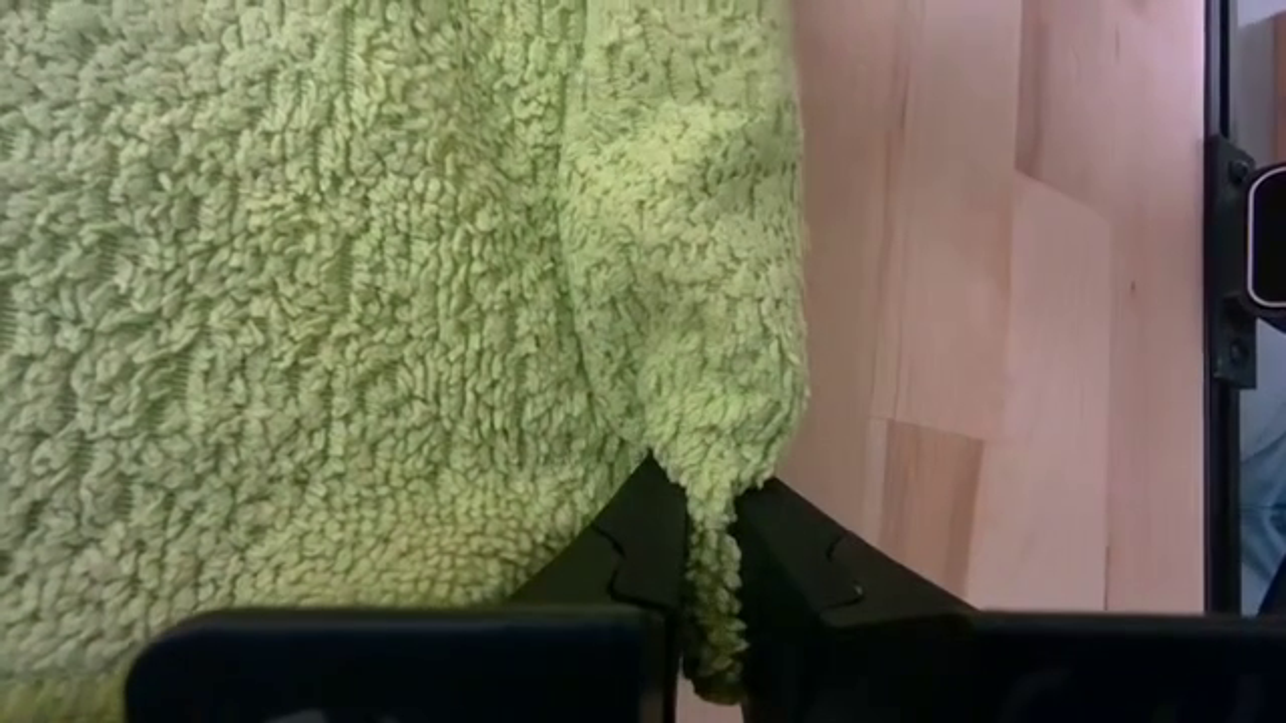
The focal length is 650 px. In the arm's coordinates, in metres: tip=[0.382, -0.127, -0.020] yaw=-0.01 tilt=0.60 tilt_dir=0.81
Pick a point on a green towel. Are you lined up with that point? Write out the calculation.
Green towel: at (708, 525)
Where the gripper would land if lowered straight down: (708, 480)
Offset right in the image ≈ -0.013 m
Offset up in the image ≈ -0.004 m
Image right, in the arm's axes = (cos(yaw), sin(yaw)) = (cos(-0.01), sin(-0.01)) = (1.000, -0.010)
Image up, in the arm's axes = (-sin(yaw), cos(yaw)) = (0.010, 1.000)
Move = offset right × image right + offset up × image up = -0.013 × (1.000, -0.010) + (-0.004) × (0.010, 1.000) = (-0.013, -0.004) m
Goal = tip + move = (0.382, -0.127) + (-0.013, -0.004) = (0.369, -0.131) m
Length of the move = √((-0.013)² + (-0.004)²) = 0.014 m
Lined up (within 0.02 m)? 0.014 < 0.02, so yes
